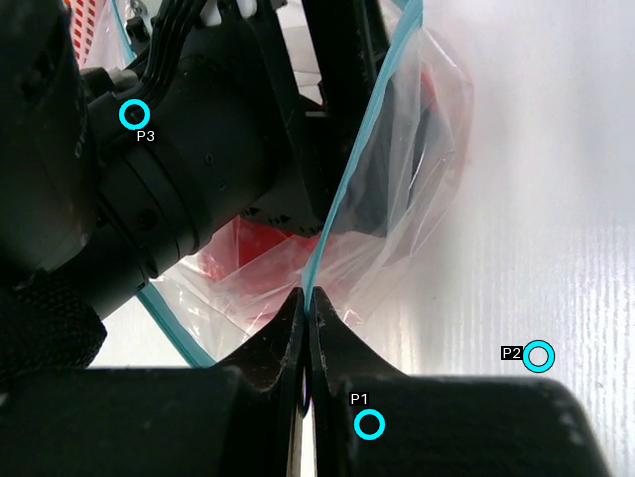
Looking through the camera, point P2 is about 200 millimetres away.
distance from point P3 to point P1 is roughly 112 millimetres
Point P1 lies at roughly 31 millimetres from the camera.
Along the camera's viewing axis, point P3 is 112 millimetres out.
